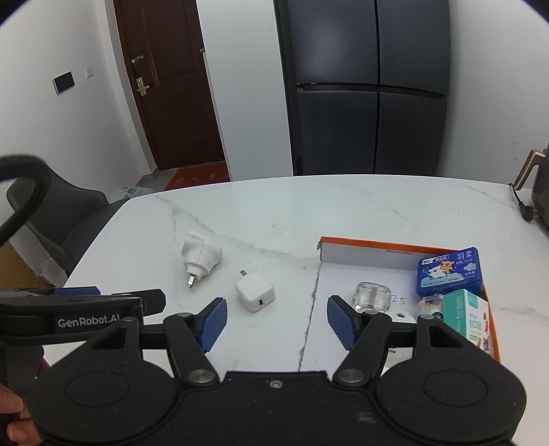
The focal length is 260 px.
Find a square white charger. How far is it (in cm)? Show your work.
Pixel: (255, 291)
Endpoints: (239, 298), (265, 279)
Size in the image = √((265 − 239)² + (298 − 279)²) = 32 px
Actual size ≈ 4.1 cm
Distance from the camera = focal length × actual size ÷ size in the image = 260 × 4.1 ÷ 32 = 33.3 cm
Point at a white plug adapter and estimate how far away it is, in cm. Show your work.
Pixel: (201, 256)
Endpoints: (189, 286), (207, 238)
Size in the image = √((207 − 189)² + (286 − 238)²) = 51 px
Actual size ≈ 7.3 cm
Distance from the camera = focal length × actual size ÷ size in the image = 260 × 7.3 ÷ 51 = 37.2 cm
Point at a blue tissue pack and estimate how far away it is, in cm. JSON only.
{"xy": [448, 271], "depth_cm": 26.3}
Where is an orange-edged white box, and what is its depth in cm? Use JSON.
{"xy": [364, 256], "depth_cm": 33.9}
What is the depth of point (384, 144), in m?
1.204
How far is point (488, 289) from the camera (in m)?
0.289
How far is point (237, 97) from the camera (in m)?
1.071
